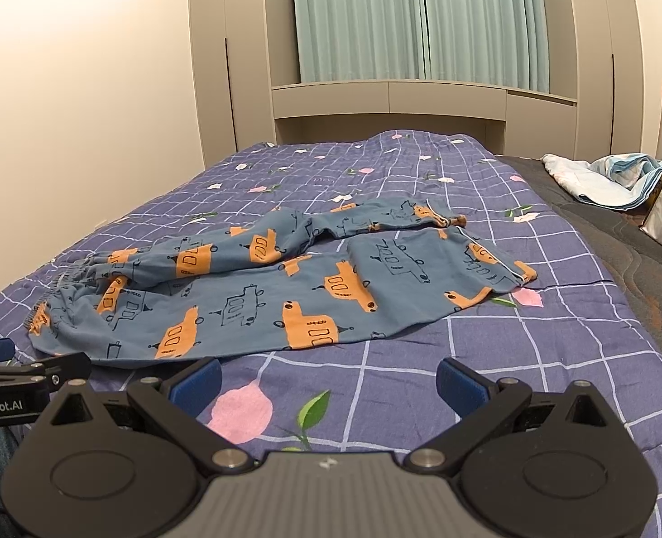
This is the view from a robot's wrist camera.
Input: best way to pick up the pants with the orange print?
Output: Pinch a raised fold of the fabric and lift slowly so the bedding underneath doesn't come up with it.
Input: The spot at [243, 160] — depth?
Output: approx. 122 cm
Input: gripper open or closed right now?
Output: Open, jaws wide apart
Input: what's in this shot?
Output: A gripper with its jaws apart faces grey-blue pants with an orange and black print, laid on a purple-blue checked bed cover, with a headboard unit and pale green curtains behind.
Input: Please estimate how far the crumpled pale-blue blanket located at [605, 178] lies from the spot at [154, 147].
Output: approx. 213 cm
Input: In this picture, how far from the camera is the crumpled pale-blue blanket located at [605, 178]?
Output: approx. 81 cm
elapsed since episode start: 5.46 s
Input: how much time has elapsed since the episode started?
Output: 5.46 s have elapsed since the episode started.
